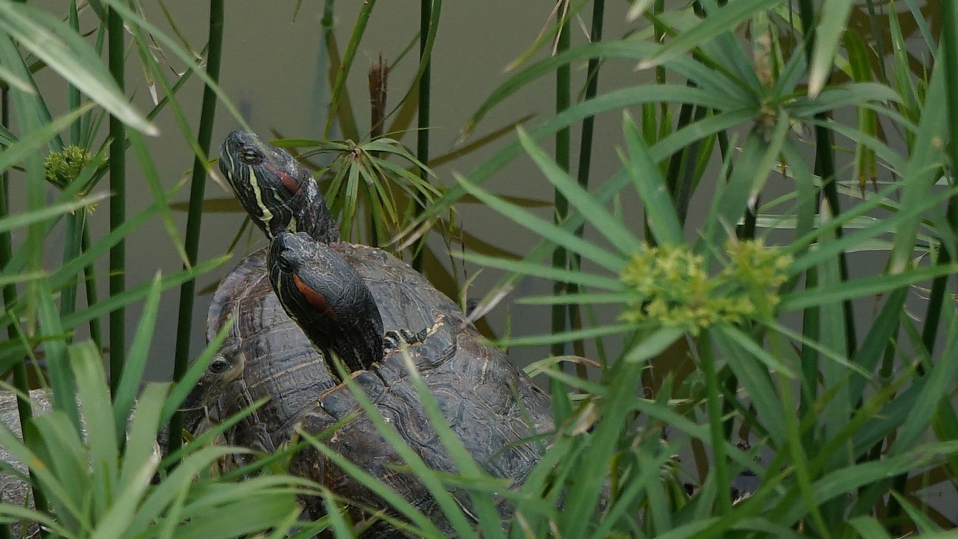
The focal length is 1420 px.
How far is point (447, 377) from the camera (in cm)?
66.9
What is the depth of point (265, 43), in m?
0.945
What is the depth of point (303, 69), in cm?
94.4
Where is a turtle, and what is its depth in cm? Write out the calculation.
Position in the image: (303, 367)
Edge pixels: (220, 155), (502, 474)
Size in the image = √((502 - 220)² + (474 - 155)²) = 426 px
True size ≈ 22.0 cm
Distance = focal length × true size / size in the image = 1420 × 22.0 / 426 = 73.3 cm
